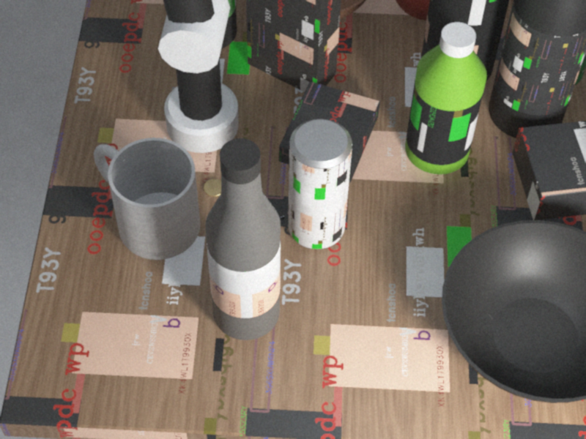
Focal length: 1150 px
Work out how far the bottle located at <243, 246> is from the camera's viewpoint.
[A] 33.2 cm [B] 89.9 cm [C] 54.6 cm [D] 20.1 cm
[B] 89.9 cm
Work out how far the can located at <319, 183> is from the camera's viewpoint.
[A] 977.1 cm [B] 98.2 cm [C] 454.2 cm [D] 211.2 cm
[B] 98.2 cm
Work out how far the mug located at <151, 184> is from the camera's viewpoint.
[A] 178.0 cm [B] 108.9 cm
[B] 108.9 cm
